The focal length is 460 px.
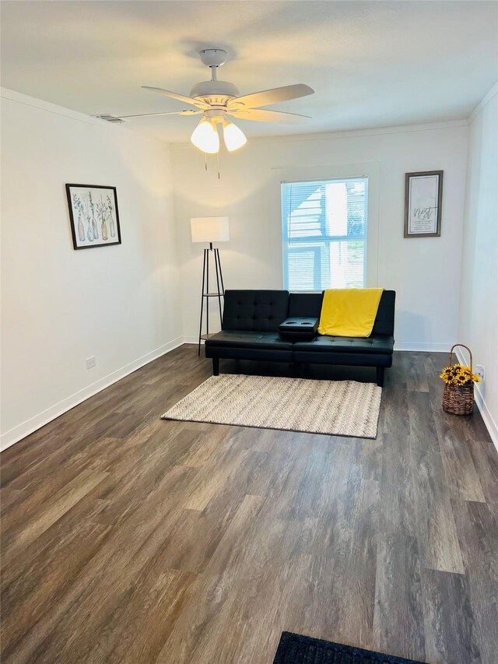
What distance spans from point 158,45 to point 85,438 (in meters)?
2.63

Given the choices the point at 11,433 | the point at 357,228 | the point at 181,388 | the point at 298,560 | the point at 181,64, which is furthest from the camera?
the point at 357,228

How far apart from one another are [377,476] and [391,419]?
0.86 m

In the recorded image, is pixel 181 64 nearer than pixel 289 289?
Yes

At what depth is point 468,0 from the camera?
6.86 ft

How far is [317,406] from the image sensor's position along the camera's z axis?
383 cm

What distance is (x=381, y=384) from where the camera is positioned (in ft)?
13.9

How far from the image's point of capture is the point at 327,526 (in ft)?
7.65

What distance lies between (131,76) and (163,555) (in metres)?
2.87

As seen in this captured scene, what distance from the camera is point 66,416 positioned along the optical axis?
3.87 metres

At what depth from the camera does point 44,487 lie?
9.19ft

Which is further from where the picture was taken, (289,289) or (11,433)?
(289,289)

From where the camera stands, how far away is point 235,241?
5805 millimetres

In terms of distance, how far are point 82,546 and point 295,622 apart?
1.11m

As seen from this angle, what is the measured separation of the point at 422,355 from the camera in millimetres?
5234

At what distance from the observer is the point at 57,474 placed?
9.68ft

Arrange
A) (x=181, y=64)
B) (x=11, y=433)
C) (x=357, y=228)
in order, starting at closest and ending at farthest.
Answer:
(x=181, y=64) < (x=11, y=433) < (x=357, y=228)

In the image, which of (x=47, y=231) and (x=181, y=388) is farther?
(x=181, y=388)

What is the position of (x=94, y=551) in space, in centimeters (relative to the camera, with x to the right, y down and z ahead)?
(-75, 106, 223)

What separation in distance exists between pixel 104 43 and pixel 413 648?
3.11m

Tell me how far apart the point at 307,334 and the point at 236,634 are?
305 centimetres

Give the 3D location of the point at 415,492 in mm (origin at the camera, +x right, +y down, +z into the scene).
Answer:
(934, 897, 2580)

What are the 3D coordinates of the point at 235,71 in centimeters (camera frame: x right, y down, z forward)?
(-9, -169, 300)
